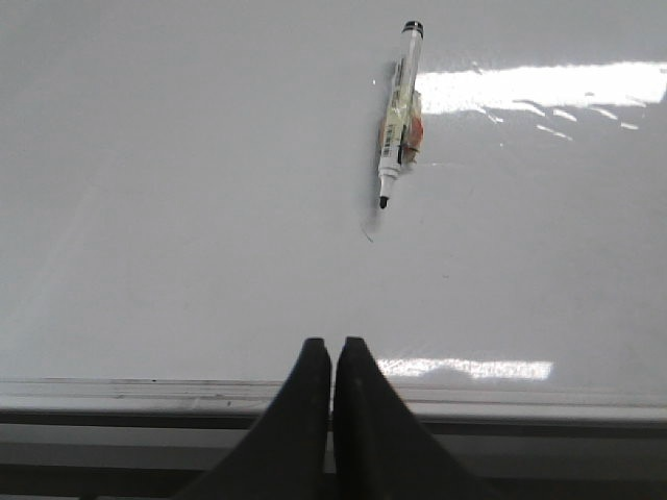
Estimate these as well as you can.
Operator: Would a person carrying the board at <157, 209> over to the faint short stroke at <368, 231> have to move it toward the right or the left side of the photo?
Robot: right
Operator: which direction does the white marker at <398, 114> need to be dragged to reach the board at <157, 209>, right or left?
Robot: left
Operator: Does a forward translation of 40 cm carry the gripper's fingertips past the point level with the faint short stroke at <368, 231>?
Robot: yep
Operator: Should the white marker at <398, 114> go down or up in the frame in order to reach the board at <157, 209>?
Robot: down
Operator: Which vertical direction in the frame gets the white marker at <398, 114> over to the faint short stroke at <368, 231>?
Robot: down
